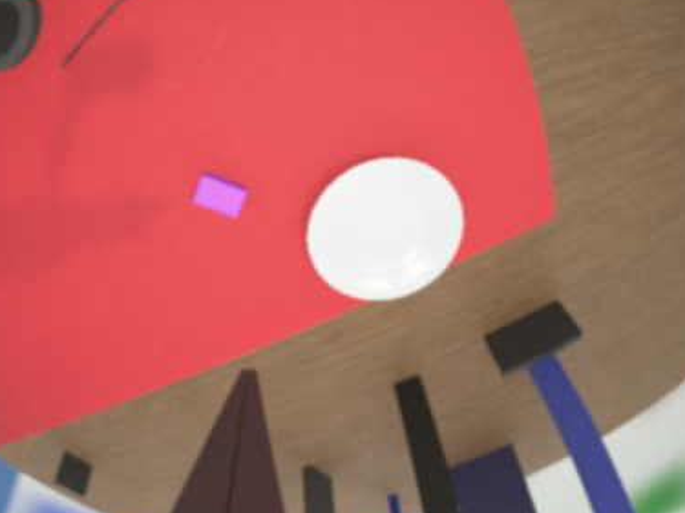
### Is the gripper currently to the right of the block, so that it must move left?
yep

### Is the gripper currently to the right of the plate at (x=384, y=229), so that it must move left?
nope

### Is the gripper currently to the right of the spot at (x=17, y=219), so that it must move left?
yep

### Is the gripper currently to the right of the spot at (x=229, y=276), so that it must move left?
yep

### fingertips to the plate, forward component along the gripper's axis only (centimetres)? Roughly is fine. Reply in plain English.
The along-axis distance from the fingertips to the plate works out to 24 centimeters.

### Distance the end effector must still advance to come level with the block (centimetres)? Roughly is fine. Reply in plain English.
Along the tool axis, the block sits beyond the tool tip by 22 centimeters.

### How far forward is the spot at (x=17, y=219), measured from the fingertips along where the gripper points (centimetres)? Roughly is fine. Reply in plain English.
For the fingertips to be even with the spot at (x=17, y=219), the arm must advance 23 centimeters.

